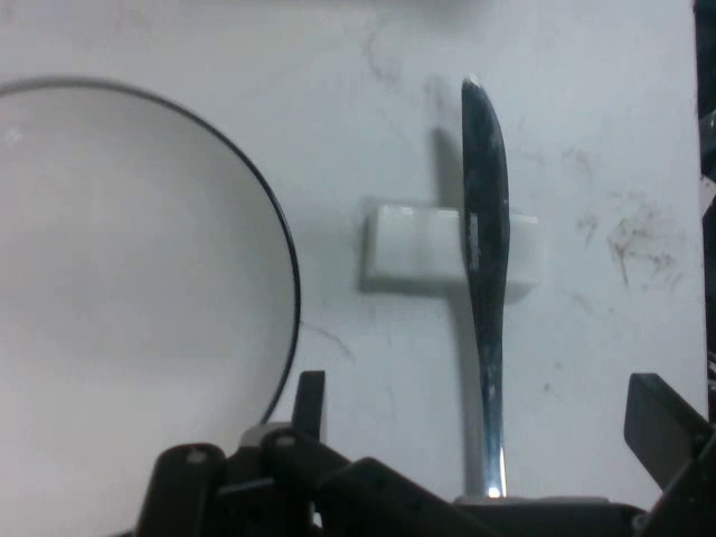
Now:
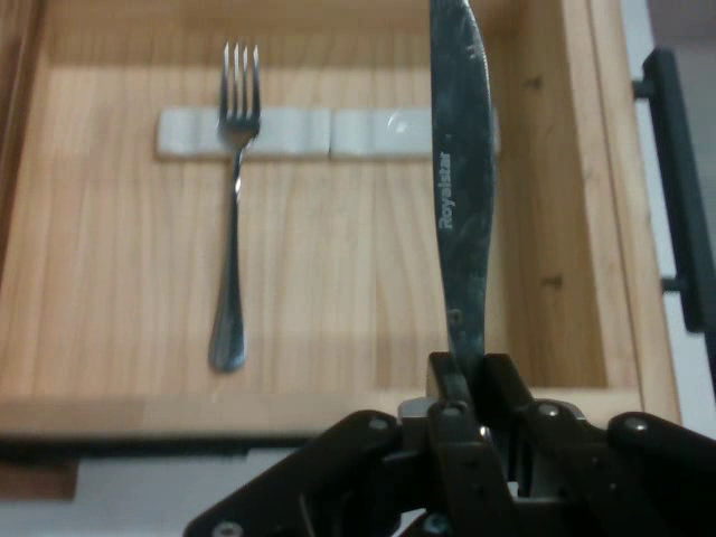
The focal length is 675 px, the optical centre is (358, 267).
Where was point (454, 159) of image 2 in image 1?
moved
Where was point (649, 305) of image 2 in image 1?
out of view
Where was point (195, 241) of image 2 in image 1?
out of view
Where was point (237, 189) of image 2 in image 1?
out of view
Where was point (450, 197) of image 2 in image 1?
moved
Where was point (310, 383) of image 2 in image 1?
out of view
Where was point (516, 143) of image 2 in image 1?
out of view
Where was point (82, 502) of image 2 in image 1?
out of view
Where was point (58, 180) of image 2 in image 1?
out of view
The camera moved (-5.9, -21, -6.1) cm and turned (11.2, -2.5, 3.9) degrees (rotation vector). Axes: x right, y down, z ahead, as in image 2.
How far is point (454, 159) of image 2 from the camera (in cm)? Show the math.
In image 1: it moved, so can't triangulate
Depth by eye ≈ 17.8 cm
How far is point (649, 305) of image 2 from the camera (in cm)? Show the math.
In image 1: out of view, so can't triangulate
Depth by eye ≈ 32.8 cm
